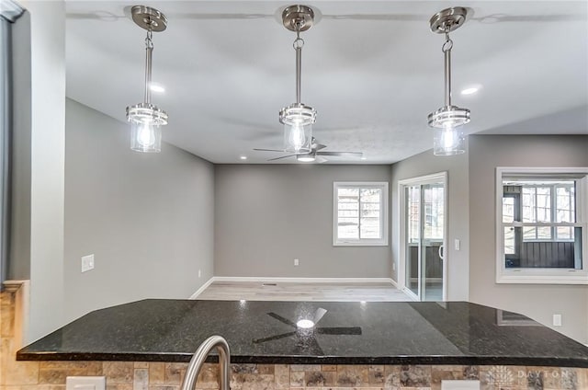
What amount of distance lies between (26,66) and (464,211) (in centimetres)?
383

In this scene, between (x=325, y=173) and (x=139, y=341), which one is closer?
(x=139, y=341)

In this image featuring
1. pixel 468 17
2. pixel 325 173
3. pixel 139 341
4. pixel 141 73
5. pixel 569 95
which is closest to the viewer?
pixel 139 341

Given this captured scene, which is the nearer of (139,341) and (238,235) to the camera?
(139,341)

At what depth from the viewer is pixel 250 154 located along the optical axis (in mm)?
4629

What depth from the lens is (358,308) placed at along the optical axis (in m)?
1.24

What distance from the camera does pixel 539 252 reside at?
3.28 meters

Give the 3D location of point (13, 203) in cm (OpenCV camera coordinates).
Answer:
(-95, 3, 91)

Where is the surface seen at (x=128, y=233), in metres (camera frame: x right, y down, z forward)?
(-1.80, 0.41, 2.92)

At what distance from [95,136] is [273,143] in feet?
6.67

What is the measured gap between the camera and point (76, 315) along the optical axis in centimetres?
224

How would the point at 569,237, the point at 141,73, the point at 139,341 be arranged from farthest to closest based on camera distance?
the point at 569,237 → the point at 141,73 → the point at 139,341

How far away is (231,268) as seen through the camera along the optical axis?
18.9 ft

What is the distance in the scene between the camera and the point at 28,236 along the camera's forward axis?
921 millimetres

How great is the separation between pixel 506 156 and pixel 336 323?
3.30 m

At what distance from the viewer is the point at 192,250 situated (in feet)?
15.4

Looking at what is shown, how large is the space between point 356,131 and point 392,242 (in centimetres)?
333

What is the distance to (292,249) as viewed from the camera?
5.78 meters

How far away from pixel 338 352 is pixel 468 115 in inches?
43.3

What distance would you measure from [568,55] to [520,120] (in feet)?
4.41

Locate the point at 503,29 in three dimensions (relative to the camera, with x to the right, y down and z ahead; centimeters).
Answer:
(98, -77, 126)

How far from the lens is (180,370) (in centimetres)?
87

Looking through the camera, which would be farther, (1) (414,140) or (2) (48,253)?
(1) (414,140)
